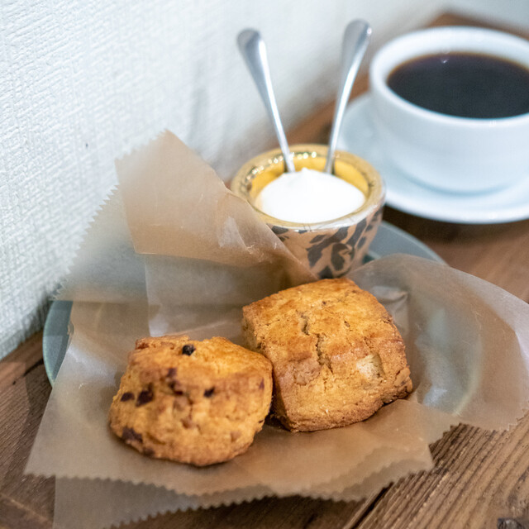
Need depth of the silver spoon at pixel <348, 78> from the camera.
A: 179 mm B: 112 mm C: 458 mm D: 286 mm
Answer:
C: 458 mm
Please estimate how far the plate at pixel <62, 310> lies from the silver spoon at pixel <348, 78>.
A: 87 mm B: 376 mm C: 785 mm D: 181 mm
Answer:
D: 181 mm
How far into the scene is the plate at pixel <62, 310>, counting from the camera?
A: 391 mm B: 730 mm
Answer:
A: 391 mm
